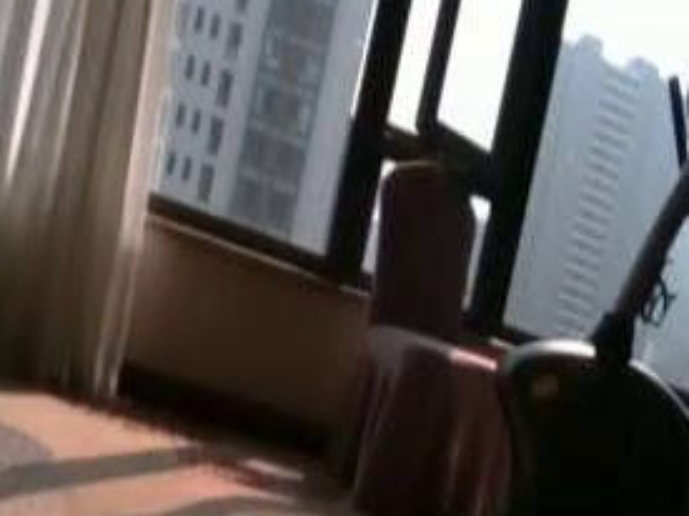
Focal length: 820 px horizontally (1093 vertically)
pixel (221, 296) z distance from camera (m)	2.9
pixel (179, 78) z distance from camera (m)	3.0
pixel (615, 41) z distance from camera (m)	3.3
pixel (194, 449) z distance from camera (m)	2.4
pixel (256, 239) z distance from camera (m)	3.0
pixel (637, 479) z distance from camera (m)	2.3
